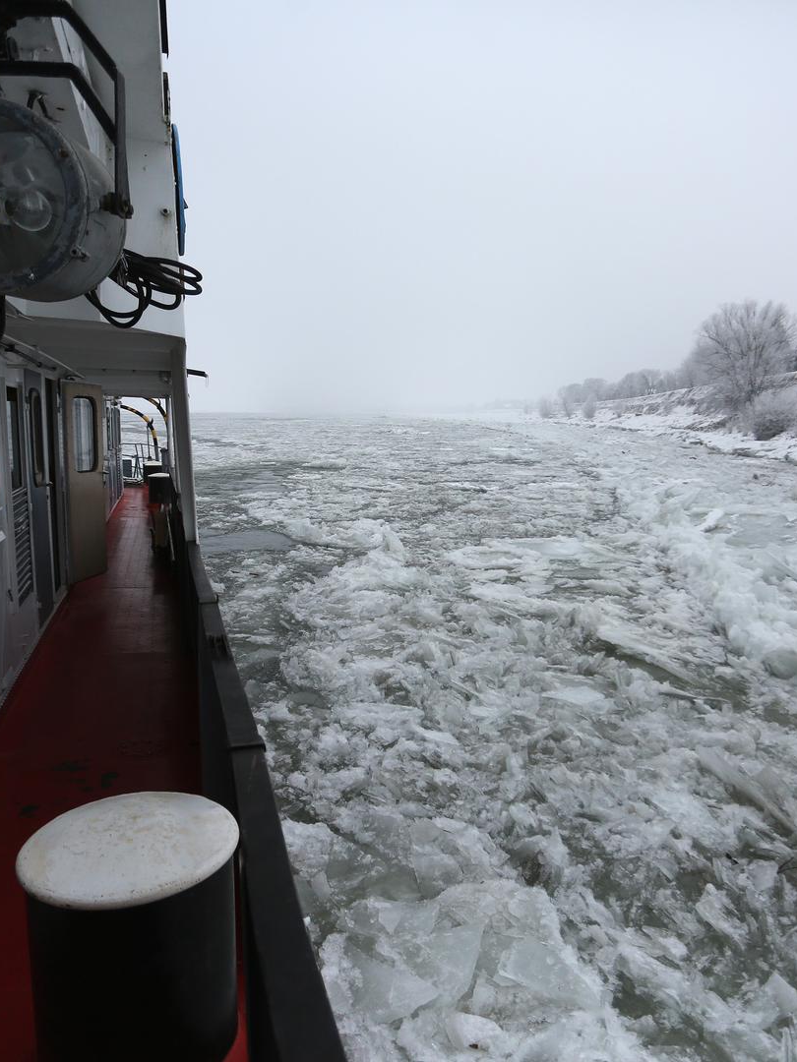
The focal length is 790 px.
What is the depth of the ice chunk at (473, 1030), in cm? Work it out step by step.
Opposite edges: (449, 1023), (505, 1036)
Actual size ~ 28.1 cm
Size in pixels = sqrt((505 - 449)**2 + (1036 - 1023)**2) = 57 px
Depth = focal length * actual size / size in pixels = 790 * 28.1 / 57 = 389.5 cm
